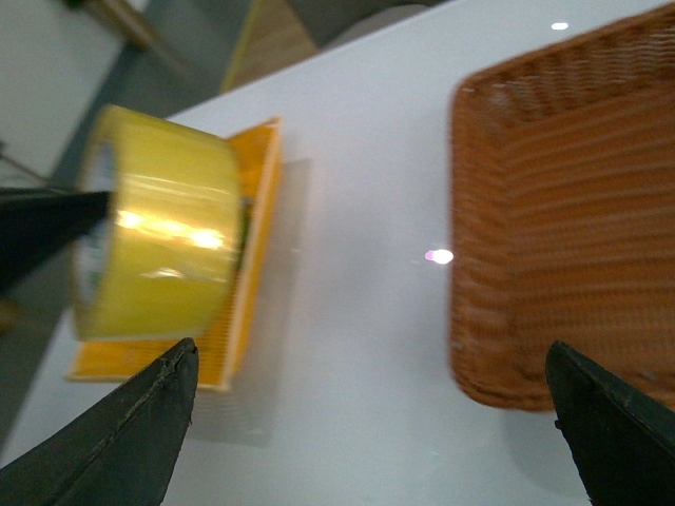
Operator: Cutting the print down the middle and keeping only the right piece, would you still have most of the brown wicker basket at (563, 129)?
Robot: yes
Operator: In a vertically flipped version of this photo, is the brown wicker basket at (563, 129) on the left or right?
Robot: right
